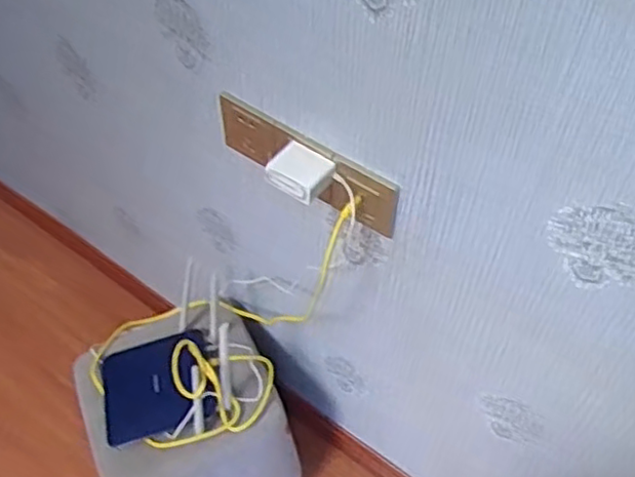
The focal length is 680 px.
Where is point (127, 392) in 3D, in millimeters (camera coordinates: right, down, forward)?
(-302, 245, 1104)

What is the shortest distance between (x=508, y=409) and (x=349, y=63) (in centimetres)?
52.1

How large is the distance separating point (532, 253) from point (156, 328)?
0.73 metres

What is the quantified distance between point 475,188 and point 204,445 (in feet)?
2.08

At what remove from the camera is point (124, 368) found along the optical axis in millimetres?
1127

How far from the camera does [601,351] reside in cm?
72.4

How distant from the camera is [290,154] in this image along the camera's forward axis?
2.656 feet

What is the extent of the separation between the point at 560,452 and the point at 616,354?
0.906 ft

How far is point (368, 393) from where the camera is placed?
119.1 centimetres

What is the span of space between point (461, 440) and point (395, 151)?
59.9 centimetres

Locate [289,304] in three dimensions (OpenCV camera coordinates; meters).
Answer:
(-0.048, 0.114, 1.193)

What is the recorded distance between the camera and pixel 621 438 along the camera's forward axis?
2.680 feet

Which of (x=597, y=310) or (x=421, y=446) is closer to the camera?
(x=597, y=310)

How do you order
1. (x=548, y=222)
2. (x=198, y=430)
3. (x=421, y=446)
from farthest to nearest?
(x=421, y=446)
(x=198, y=430)
(x=548, y=222)

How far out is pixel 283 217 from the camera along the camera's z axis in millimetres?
1096

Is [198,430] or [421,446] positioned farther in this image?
[421,446]

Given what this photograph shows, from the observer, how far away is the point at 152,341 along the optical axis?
3.839 ft

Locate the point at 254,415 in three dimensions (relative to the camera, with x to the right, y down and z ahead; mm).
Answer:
(-98, 280, 1082)

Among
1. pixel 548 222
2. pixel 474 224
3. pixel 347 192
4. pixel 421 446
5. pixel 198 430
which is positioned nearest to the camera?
pixel 548 222

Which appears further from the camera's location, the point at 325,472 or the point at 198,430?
the point at 325,472

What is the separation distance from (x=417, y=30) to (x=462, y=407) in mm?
651

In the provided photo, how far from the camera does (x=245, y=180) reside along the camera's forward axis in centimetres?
103.6

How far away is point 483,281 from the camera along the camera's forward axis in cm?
77.5
